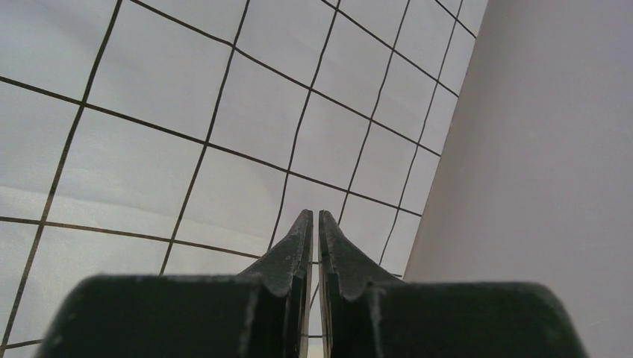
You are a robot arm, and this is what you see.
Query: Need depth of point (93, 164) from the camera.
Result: 22.1 cm
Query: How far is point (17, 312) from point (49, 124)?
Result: 12.7 cm
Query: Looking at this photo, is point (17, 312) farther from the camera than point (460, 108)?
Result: No
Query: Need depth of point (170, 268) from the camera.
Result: 25.9 cm
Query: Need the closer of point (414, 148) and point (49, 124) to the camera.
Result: Point (49, 124)
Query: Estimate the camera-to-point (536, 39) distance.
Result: 40.7 cm
